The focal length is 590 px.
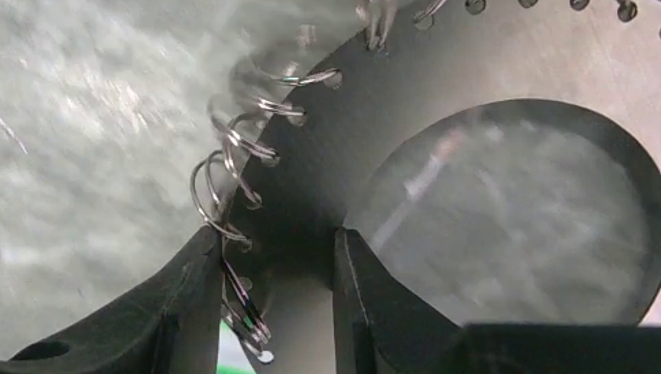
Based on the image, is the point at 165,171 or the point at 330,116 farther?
the point at 165,171

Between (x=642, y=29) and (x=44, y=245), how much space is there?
6.43 inches

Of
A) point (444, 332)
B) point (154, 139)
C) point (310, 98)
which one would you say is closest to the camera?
point (444, 332)

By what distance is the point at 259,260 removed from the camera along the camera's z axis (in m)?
0.14

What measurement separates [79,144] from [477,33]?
0.340 feet

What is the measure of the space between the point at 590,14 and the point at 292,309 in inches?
3.86

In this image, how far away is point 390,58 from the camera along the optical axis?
13.1cm

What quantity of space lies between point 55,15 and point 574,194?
143 mm

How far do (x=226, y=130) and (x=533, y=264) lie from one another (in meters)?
0.10

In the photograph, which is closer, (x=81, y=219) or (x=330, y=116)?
(x=330, y=116)

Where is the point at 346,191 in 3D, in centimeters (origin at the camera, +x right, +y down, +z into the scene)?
(0.4, 0.1, 14.0)

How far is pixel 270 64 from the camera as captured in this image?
14.7 cm

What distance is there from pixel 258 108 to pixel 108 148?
1.66 inches

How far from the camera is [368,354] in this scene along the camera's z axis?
7.2cm

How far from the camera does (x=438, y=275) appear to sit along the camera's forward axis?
172 millimetres

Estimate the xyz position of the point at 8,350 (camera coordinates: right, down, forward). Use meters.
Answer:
(-0.098, 0.049, 0.176)

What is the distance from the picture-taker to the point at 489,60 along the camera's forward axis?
13.4 centimetres

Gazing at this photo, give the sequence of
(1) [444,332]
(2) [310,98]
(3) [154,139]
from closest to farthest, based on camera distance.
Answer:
(1) [444,332] → (2) [310,98] → (3) [154,139]

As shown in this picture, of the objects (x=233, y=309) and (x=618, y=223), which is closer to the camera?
(x=233, y=309)

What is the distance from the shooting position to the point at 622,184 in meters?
0.16

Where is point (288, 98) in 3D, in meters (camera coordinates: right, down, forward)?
(-0.010, -0.020, 0.131)

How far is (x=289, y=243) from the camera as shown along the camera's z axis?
142mm

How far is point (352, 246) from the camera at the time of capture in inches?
4.89
